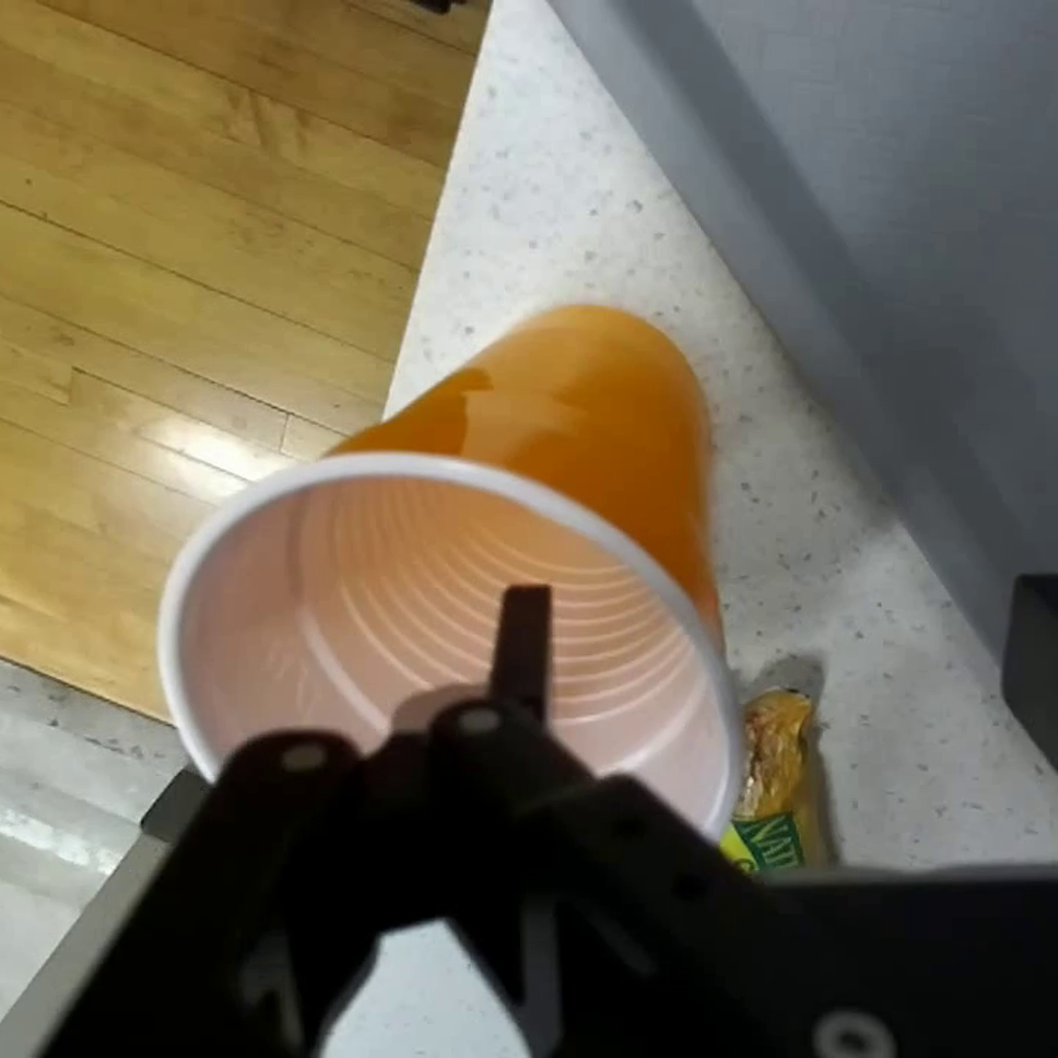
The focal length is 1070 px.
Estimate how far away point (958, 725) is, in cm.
28.9
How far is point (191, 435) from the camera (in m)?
1.341
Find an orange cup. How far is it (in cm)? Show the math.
Location: (526, 482)
Opposite edges: (210, 518), (712, 578)
Apparent size = √((712 − 210)² + (578 − 518)²) = 506 px
Real size ≈ 7.2 cm
Distance from the camera = focal length × real size ÷ apparent size = 1070 × 7.2 ÷ 506 = 15.2 cm
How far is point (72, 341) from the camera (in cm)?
130.6
